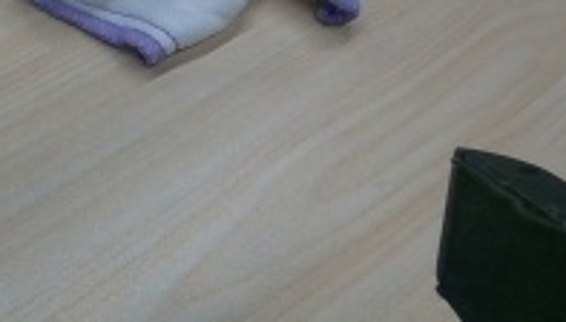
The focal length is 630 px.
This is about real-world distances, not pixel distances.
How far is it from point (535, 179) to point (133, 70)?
12.4 cm

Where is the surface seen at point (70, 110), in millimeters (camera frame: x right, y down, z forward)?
(-60, -14, 169)

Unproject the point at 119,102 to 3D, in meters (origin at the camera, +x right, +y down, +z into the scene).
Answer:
(-0.047, -0.017, 0.174)

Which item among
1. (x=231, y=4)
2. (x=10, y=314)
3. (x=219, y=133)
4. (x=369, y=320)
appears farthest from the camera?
(x=231, y=4)

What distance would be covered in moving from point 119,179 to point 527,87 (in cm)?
13.4

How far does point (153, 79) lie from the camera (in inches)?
7.18

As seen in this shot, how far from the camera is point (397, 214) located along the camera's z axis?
6.89 inches

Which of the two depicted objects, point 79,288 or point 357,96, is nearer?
point 79,288

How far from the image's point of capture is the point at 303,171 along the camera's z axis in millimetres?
176

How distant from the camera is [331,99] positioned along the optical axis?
0.194 metres

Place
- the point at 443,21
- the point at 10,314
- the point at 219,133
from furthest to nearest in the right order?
the point at 443,21 → the point at 219,133 → the point at 10,314

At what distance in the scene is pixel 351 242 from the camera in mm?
166

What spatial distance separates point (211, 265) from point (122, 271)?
22 millimetres

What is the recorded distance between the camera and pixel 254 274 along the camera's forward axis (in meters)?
0.154

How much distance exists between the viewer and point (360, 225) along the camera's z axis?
17.0 centimetres

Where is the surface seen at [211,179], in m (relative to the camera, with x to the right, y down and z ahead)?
(-0.020, 0.005, 0.167)

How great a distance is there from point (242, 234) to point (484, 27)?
0.399 ft

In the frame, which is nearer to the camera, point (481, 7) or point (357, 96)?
point (357, 96)

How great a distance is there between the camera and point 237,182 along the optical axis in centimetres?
16.9

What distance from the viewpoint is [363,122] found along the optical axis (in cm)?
19.1

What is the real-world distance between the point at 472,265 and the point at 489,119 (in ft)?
0.384

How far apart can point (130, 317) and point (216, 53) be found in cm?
8.9
